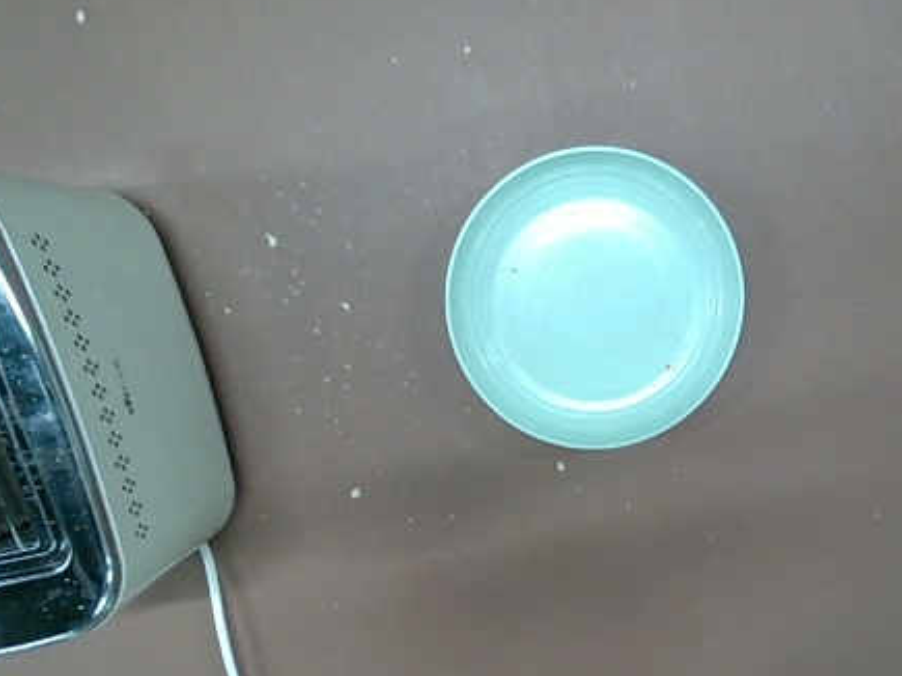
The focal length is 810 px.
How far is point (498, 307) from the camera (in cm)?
55.2
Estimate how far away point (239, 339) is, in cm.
56.1
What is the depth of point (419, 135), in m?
0.53
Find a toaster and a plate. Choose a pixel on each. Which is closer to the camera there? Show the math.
Toaster: pixel (63, 428), depth ~ 39.6 cm
Plate: pixel (598, 270), depth ~ 54.6 cm
Comparison: 39.6 < 54.6
Closer to the camera: toaster
